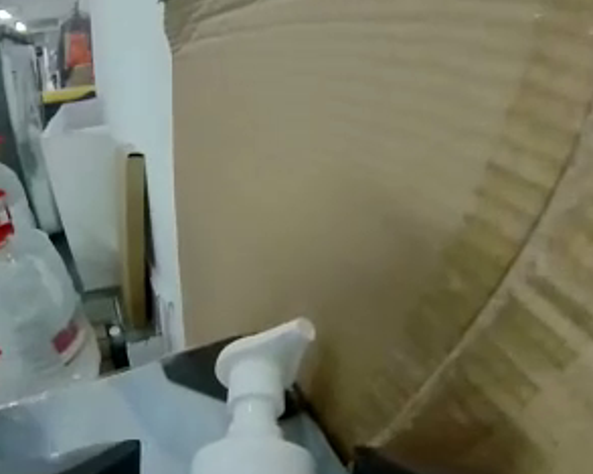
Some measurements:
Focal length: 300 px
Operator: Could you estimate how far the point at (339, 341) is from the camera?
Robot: 4.5 inches.
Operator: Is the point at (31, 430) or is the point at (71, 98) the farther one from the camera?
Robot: The point at (71, 98).
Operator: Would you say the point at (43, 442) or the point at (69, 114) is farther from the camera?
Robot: The point at (69, 114).
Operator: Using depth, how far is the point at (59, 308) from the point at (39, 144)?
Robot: 35.0 inches.
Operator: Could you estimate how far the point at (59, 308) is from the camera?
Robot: 20.0 inches.
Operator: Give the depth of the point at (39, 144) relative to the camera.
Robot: 38.7 inches.
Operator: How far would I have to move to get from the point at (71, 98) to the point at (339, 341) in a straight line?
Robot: 82.1 inches.
